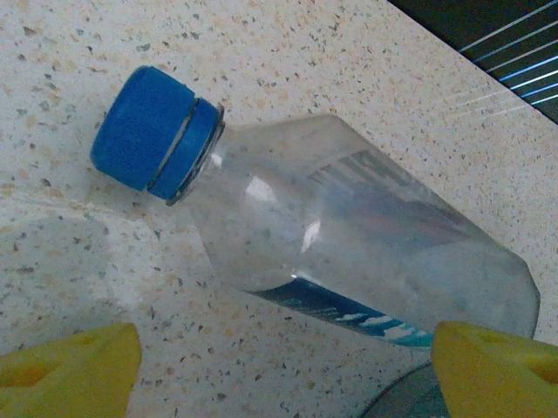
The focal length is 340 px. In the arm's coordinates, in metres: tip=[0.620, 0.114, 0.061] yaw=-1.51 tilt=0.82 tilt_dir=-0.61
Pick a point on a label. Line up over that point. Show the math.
Label: pixel (301, 295)
Going straight down, the gripper lands at: (225, 320)
Gap right in the image ~ 0.002 m
Gap up in the image ~ 0.012 m
Image right, in the arm's axes = (cos(yaw), sin(yaw)) = (cos(-1.51), sin(-1.51)) = (0.061, -0.998)
Image up, in the arm's axes = (-sin(yaw), cos(yaw)) = (0.998, 0.061)
Move = gap right * image right + gap up * image up = 0.002 * (0.061, -0.998) + 0.012 * (0.998, 0.061) = (0.012, -0.001) m
New position = tip + move = (0.620, 0.114) + (0.012, -0.001) = (0.632, 0.113) m
Distance to move = sqrt(0.012**2 + (-0.001)**2) = 0.012 m
Already lined up (within 0.02 m)? 0.012 < 0.02, so yes
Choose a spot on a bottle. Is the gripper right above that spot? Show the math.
Bottle: pixel (310, 221)
Going straight down, the gripper lands at: (225, 320)
Gap right in the image ~ 0.000 m
Gap up in the image ~ 0.031 m
Image right, in the arm's axes = (cos(yaw), sin(yaw)) = (cos(-1.51), sin(-1.51)) = (0.061, -0.998)
Image up, in the arm's axes = (-sin(yaw), cos(yaw)) = (0.998, 0.061)
Move = gap right * image right + gap up * image up = 0.000 * (0.061, -0.998) + 0.031 * (0.998, 0.061) = (0.031, 0.002) m
New position = tip + move = (0.620, 0.114) + (0.031, 0.002) = (0.651, 0.116) m
Distance to move = sqrt(0.031**2 + 0.002**2) = 0.031 m
Lined up (within 0.02 m)? 0.031 >= 0.02, so no
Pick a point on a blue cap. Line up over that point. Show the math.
Blue cap: pixel (158, 130)
Going straight down, the gripper lands at: (225, 320)
Gap right in the image ~ -0.036 m
Gap up in the image ~ 0.051 m
Image right, in the arm's axes = (cos(yaw), sin(yaw)) = (cos(-1.51), sin(-1.51)) = (0.061, -0.998)
Image up, in the arm's axes = (-sin(yaw), cos(yaw)) = (0.998, 0.061)
Move = gap right * image right + gap up * image up = -0.036 * (0.061, -0.998) + 0.051 * (0.998, 0.061) = (0.049, 0.039) m
New position = tip + move = (0.620, 0.114) + (0.049, 0.039) = (0.669, 0.153) m
Distance to move = sqrt(0.049**2 + 0.039**2) = 0.063 m
Already lined up (within 0.02 m)? 0.063 >= 0.02, so no
